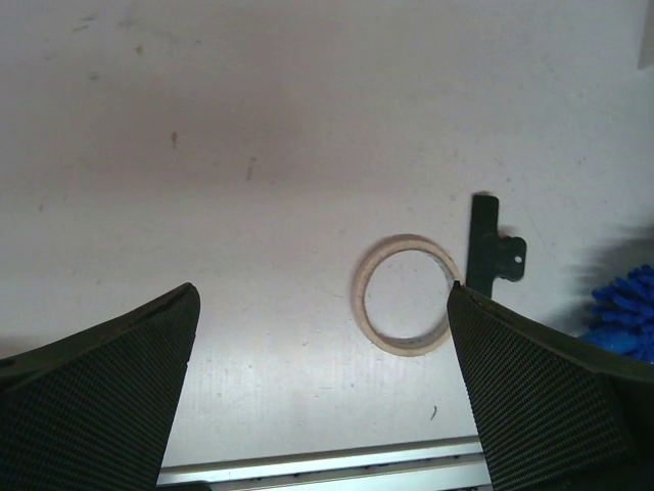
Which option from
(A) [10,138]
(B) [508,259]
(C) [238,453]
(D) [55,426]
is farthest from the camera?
(B) [508,259]

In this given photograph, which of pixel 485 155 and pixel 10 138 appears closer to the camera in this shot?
pixel 10 138

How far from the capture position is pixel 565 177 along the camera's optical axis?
0.35 metres

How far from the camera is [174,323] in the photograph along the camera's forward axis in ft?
0.41

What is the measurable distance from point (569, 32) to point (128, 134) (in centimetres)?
37.2

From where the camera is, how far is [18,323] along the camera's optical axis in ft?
0.86

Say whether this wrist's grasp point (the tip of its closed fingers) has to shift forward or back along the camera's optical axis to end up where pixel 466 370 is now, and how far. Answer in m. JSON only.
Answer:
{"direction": "back", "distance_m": 0.018}

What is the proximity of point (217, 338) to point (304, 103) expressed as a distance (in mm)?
184

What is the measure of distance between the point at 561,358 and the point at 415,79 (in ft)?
0.93

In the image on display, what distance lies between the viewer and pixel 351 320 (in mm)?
315

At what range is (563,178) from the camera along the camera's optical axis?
352 mm

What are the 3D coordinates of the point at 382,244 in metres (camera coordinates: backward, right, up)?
(-0.317, 0.044, 0.000)

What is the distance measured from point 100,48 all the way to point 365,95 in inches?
7.35

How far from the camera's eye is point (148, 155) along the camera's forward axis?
10.86 inches

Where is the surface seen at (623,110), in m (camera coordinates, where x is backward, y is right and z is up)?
(-0.364, 0.272, 0.123)

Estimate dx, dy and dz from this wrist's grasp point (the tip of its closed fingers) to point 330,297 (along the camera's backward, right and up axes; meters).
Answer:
(-0.161, 0.004, -0.022)

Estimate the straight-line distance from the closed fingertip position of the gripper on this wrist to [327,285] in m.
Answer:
0.16

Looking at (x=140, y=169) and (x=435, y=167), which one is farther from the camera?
(x=435, y=167)

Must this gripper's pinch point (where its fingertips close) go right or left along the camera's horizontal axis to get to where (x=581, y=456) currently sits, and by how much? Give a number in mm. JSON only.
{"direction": "right", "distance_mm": 49}

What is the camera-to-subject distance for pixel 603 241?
0.37 meters

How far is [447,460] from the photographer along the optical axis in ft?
1.12

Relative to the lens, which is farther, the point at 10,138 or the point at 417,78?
the point at 417,78

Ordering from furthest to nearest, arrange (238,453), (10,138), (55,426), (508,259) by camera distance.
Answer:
(508,259)
(238,453)
(10,138)
(55,426)

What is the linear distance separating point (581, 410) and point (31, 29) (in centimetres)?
34.5

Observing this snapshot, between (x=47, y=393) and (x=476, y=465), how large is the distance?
1.214ft

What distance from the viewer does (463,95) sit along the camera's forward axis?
1.073 feet

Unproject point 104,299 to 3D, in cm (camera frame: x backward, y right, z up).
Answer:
(-27.4, -15.3, -3.7)
